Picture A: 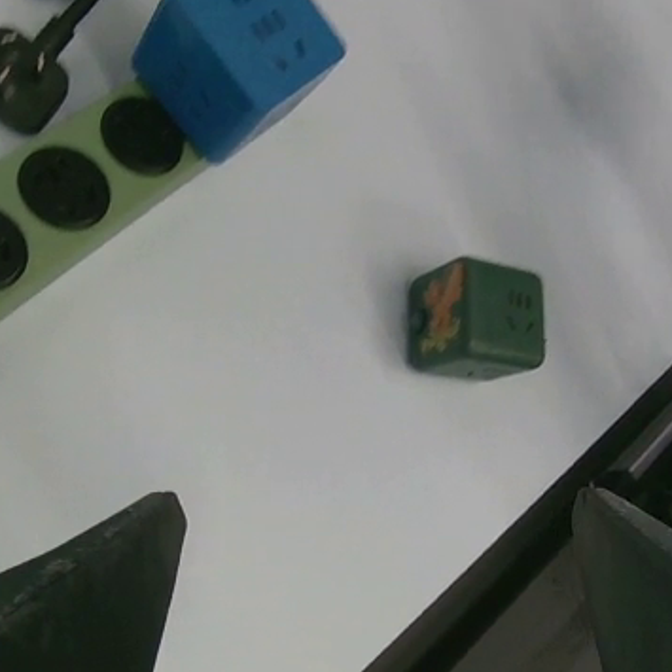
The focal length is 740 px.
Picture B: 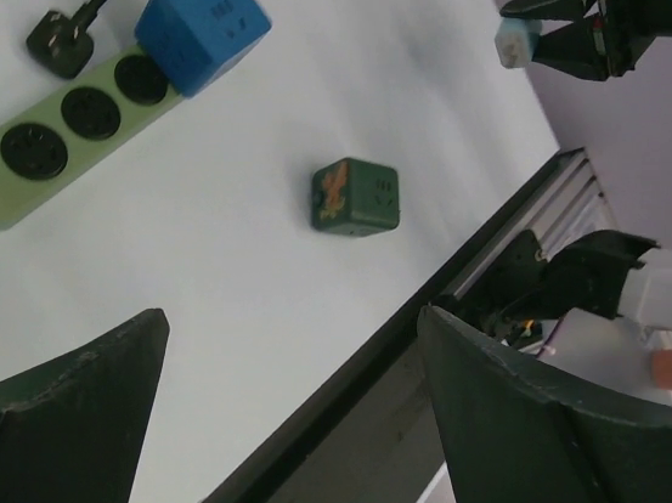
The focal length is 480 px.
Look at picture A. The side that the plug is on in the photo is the left.
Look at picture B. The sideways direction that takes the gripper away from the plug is right.
